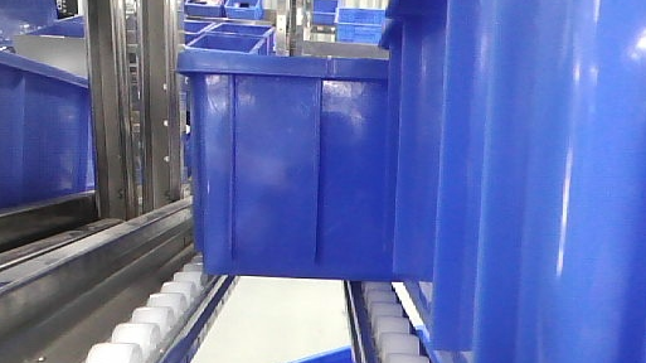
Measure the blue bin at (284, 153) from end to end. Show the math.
Real size ~ 17.7 cm
Opposite edges: (281, 275), (288, 59)
Size in pixels = sqrt((288 - 281)**2 + (275 - 59)**2) = 216 px
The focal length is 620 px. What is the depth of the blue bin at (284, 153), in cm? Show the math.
Depth = focal length * real size / size in pixels = 620 * 17.7 / 216 = 50.8 cm
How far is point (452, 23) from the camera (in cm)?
24.5
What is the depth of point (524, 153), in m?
0.19
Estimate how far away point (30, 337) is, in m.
0.41
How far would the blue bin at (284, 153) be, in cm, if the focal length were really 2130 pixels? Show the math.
Depth = focal length * real size / size in pixels = 2130 * 17.7 / 216 = 174.5 cm
